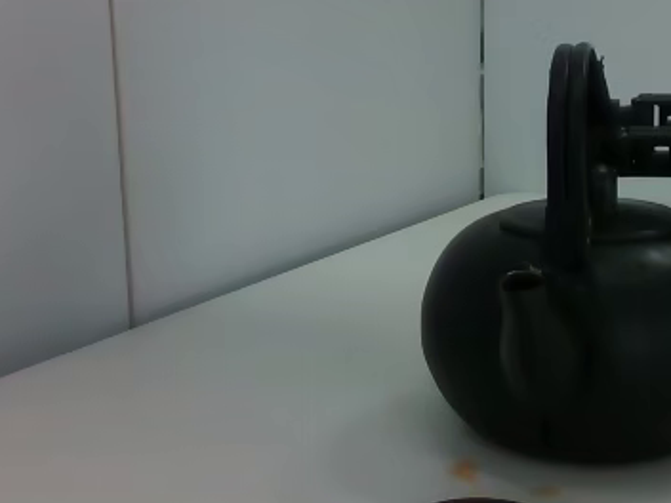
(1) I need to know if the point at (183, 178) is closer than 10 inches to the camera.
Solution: no
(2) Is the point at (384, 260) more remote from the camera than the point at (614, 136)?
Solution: yes
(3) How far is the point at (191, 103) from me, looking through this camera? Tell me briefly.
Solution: That's 26.2 inches.
